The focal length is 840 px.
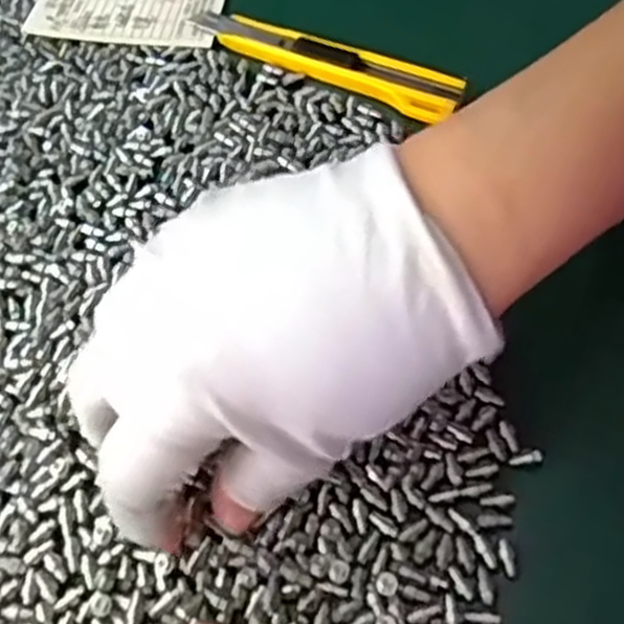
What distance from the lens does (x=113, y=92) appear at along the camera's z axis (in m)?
0.353

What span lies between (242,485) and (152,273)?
0.216 ft

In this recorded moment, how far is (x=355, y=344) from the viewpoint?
0.686 feet

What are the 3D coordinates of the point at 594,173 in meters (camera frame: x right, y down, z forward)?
(0.075, -0.037, 0.221)

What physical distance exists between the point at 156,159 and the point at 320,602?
0.577 ft

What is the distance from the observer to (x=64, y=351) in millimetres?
308

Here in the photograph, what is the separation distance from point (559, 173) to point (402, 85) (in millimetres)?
138

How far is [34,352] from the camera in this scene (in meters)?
0.308

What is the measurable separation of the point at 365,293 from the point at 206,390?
4.5 cm

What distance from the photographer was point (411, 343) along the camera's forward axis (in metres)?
0.212

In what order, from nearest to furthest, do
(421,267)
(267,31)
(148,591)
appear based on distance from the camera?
(421,267)
(148,591)
(267,31)

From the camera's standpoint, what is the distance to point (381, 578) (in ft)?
0.861

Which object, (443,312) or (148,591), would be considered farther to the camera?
(148,591)

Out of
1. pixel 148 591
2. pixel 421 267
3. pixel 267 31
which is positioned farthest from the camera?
pixel 267 31

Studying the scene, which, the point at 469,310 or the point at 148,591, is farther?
the point at 148,591

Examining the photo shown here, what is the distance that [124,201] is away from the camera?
333 millimetres

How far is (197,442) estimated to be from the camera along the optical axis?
22.4 centimetres

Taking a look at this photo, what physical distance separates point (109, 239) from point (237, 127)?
69 millimetres

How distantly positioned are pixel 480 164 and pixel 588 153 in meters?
0.030

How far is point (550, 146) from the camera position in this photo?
21.2 centimetres

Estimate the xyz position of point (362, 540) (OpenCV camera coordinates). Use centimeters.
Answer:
(1.5, 6.6, 27.1)

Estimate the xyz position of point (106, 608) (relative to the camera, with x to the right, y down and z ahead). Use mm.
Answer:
(-60, 84, 270)
